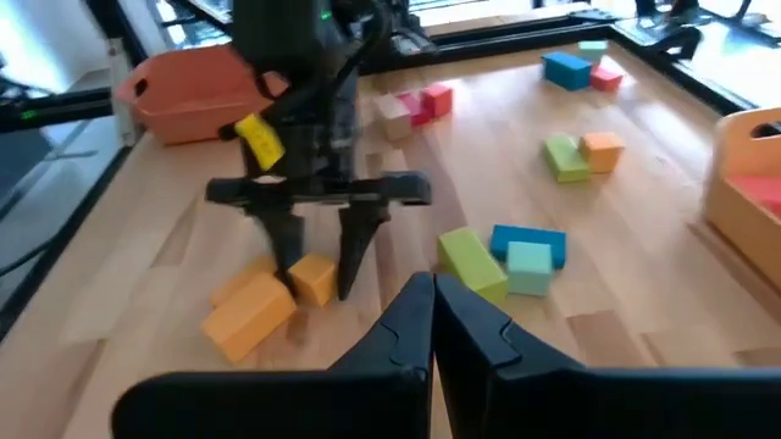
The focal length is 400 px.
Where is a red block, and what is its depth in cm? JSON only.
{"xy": [605, 79], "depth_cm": 50.0}
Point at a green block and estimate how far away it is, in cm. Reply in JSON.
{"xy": [465, 256], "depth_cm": 29.6}
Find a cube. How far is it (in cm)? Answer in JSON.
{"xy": [530, 267], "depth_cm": 28.4}
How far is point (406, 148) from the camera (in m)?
0.462
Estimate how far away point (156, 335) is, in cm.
30.9
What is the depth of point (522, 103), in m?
0.509
